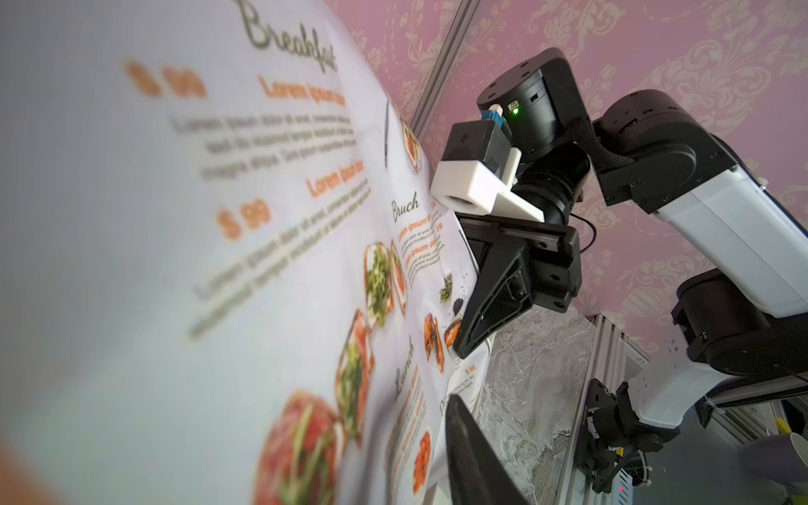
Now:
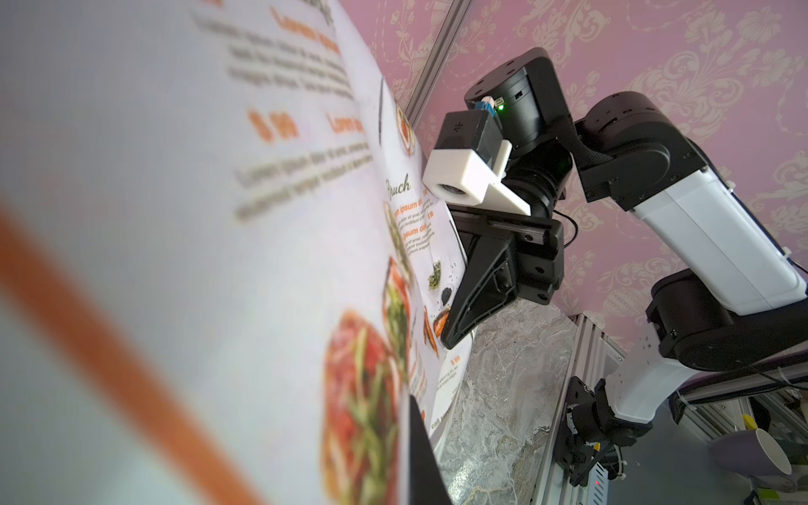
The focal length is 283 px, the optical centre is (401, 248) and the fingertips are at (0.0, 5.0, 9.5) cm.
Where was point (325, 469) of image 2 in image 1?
out of view
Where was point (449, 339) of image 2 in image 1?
[462, 349]
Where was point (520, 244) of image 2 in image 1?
[534, 251]
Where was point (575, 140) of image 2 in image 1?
[593, 143]
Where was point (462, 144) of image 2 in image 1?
[469, 156]
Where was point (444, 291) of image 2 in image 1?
[456, 301]
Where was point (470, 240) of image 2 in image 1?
[482, 249]
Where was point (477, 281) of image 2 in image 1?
[490, 290]
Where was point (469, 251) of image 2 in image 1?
[480, 260]
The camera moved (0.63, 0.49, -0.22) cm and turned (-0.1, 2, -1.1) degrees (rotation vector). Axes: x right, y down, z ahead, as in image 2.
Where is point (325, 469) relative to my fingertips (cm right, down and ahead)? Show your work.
Match in image 1: out of view, so can't triangulate
Estimated depth ≈ 5.4 cm
Right of the camera ≈ -1.5 cm
Down from the camera ≈ 4.0 cm
From the fingertips = (right, down, depth) - fingertips = (-1.5, 4.0, 5.4) - (0.0, 5.0, 9.5) = (-1.5, -1.0, -4.1) cm
Between the fingers? no
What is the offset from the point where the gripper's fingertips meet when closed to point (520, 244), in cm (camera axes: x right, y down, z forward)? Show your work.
Match in image 1: (534, 251)
Lens distortion: small
Corrected for the turn = (534, 251) rotated by (0.1, -2, 1.1) degrees = (522, 253)
Disparity in y = 253 - 244 = 9 px, too small to triangulate
Estimated depth ≈ 22.1 cm
Right of the camera = (x - centre x) × depth / focal length = (520 - 401) × 22.1 / 283 = 9.3 cm
Down from the camera = (y - centre y) × depth / focal length = (244 - 248) × 22.1 / 283 = -0.3 cm
From the fingertips = (right, down, depth) - fingertips = (9.3, -0.3, 22.1) - (0.0, 5.0, 9.5) = (9.3, -5.3, 12.6) cm
Between the fingers? no
